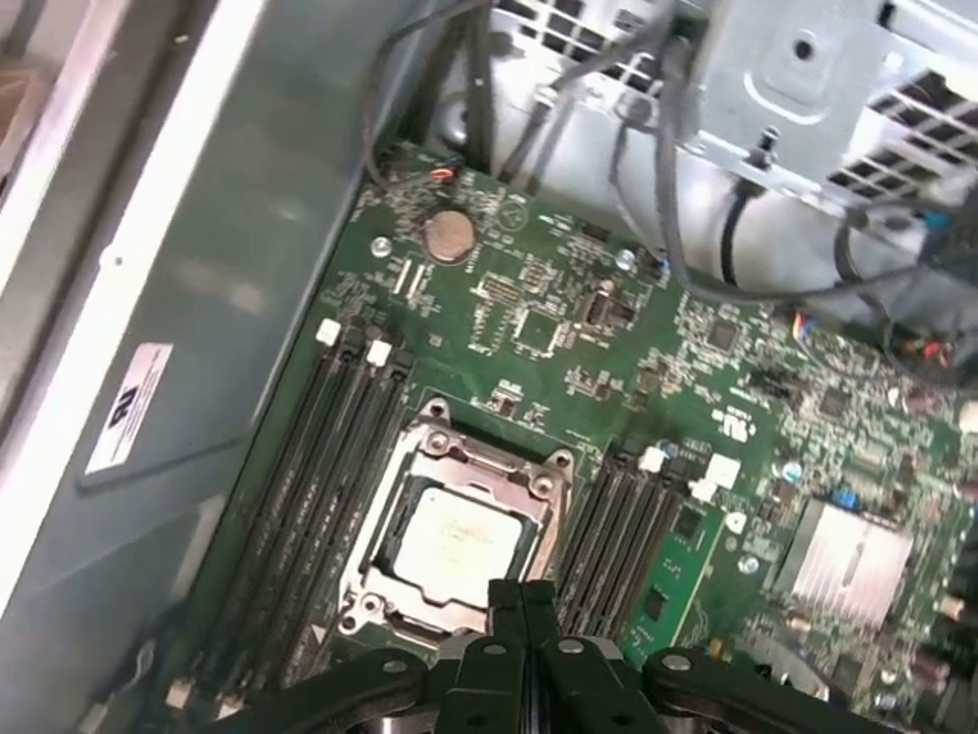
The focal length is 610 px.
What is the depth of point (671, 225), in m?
0.210
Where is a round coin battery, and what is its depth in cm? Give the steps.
Position in the image: (448, 234)
Endpoints: (450, 210), (450, 262)
Size in the image = 262 - 210 = 52 px
Physical size: about 2.1 cm
Depth = focal length * physical size / size in the image = 610 * 2.1 / 52 = 24.6 cm
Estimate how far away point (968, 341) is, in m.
0.254
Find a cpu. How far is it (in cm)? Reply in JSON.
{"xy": [460, 543], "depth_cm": 24.0}
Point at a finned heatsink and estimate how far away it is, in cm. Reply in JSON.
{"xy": [848, 566], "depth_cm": 25.1}
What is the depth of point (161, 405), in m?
0.150
